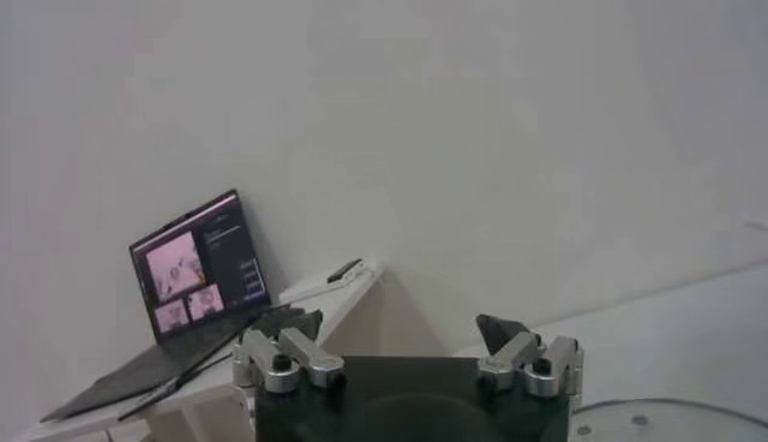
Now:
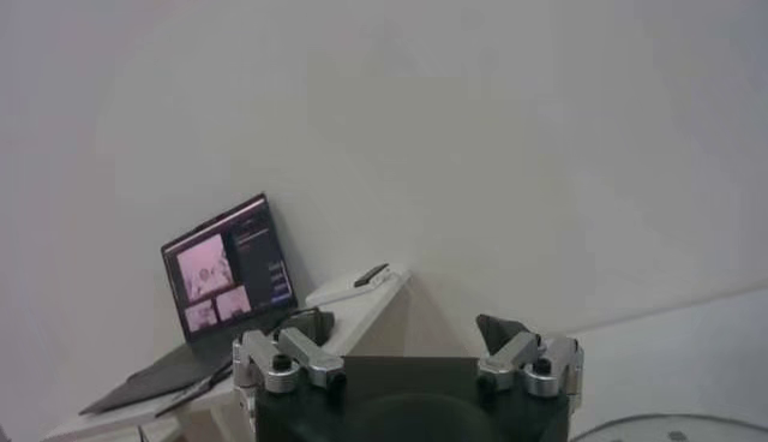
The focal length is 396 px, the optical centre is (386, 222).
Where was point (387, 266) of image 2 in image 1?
[360, 261]
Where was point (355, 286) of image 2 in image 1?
[328, 282]
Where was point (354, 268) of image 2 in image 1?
[327, 265]
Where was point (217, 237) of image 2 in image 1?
[188, 235]
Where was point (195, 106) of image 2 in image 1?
[162, 100]
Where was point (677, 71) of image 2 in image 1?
[640, 66]
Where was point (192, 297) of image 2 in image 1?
[163, 296]
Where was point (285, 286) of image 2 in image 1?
[257, 283]
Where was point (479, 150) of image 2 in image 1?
[450, 144]
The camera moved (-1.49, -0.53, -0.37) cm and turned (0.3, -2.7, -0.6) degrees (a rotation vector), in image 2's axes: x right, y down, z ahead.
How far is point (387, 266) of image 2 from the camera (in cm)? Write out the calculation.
In image 1: (360, 261)
Lens distortion: small
Corrected for the turn = (360, 261) rotated by (-0.3, 2.7, 0.6) degrees = (378, 263)
Shift in x = 378 − 387 = -9 px, too small to triangulate
Depth by eye ≈ 73.4 cm
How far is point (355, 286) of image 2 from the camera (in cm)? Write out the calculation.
In image 1: (328, 282)
Lens distortion: small
Corrected for the turn = (328, 282) rotated by (-0.3, 2.7, 0.6) degrees = (346, 283)
Shift in x = 346 − 355 = -9 px, too small to triangulate
Depth by eye ≈ 69.2 cm
